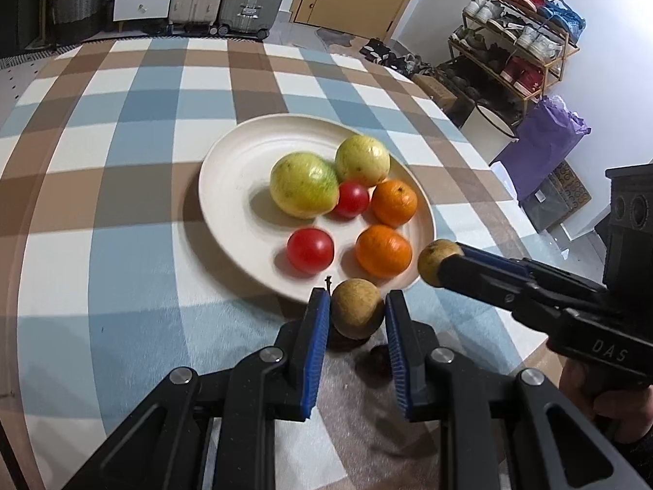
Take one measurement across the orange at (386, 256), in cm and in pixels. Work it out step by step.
Actual size: about 5.4 cm
Edge pixels: (359, 235), (404, 270)
Size in pixels = sqrt((404 - 359)^2 + (270 - 235)^2) = 57 px
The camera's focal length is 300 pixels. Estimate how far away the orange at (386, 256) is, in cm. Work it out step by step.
Distance from the camera = focal length * actual size / size in pixels = 300 * 5.4 / 57 = 28.4 cm
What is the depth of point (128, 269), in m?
0.195
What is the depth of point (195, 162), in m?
0.294
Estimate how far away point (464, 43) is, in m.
1.870
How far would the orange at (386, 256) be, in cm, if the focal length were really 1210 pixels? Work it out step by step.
Distance from the camera = focal length * actual size / size in pixels = 1210 * 5.4 / 57 = 114.6 cm
